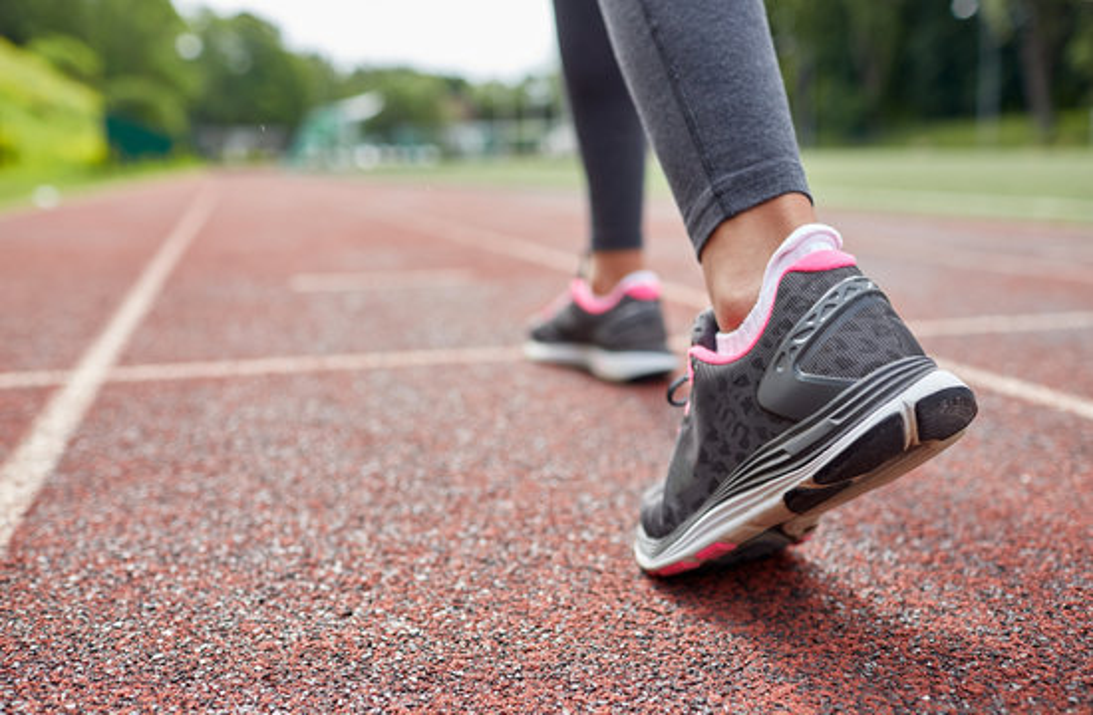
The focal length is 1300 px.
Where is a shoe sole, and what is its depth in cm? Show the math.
Position in the image: (817, 481)
Opposite edges: (650, 572), (972, 398)
Apparent size = sqrt((972 - 650)**2 + (572 - 398)**2) = 366 px
True size ~ 20.5 cm
Distance = focal length * true size / apparent size = 1300 * 20.5 / 366 = 72.8 cm
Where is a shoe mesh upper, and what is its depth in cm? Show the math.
Position in the image: (740, 380)
Opposite edges: (642, 507), (881, 294)
Apparent size = sqrt((881 - 642)**2 + (507 - 294)**2) = 320 px
True size ~ 19.0 cm
Distance = focal length * true size / apparent size = 1300 * 19.0 / 320 = 77.2 cm
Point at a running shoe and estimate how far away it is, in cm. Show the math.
Position in the image: (793, 412)
Opposite edges: (654, 571), (889, 304)
Apparent size = sqrt((889 - 654)**2 + (571 - 304)**2) = 356 px
True size ~ 20.4 cm
Distance = focal length * true size / apparent size = 1300 * 20.4 / 356 = 74.5 cm
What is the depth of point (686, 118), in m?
0.79
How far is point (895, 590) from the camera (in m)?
0.82
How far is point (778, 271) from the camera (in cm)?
75.9
